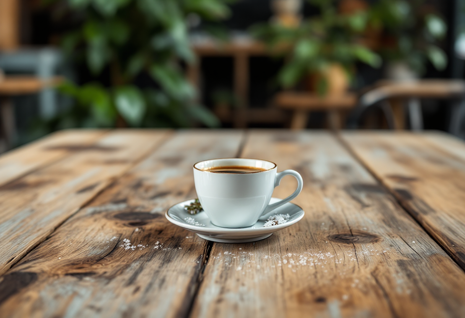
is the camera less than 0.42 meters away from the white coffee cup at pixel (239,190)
no

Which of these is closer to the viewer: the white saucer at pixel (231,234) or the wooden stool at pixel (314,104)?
the white saucer

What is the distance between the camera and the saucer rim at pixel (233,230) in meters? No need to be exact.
0.72 meters

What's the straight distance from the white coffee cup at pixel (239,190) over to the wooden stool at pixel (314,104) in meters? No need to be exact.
2.18 meters

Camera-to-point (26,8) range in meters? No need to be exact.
3.77 meters

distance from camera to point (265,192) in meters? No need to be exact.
0.77 meters

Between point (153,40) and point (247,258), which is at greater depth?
point (153,40)

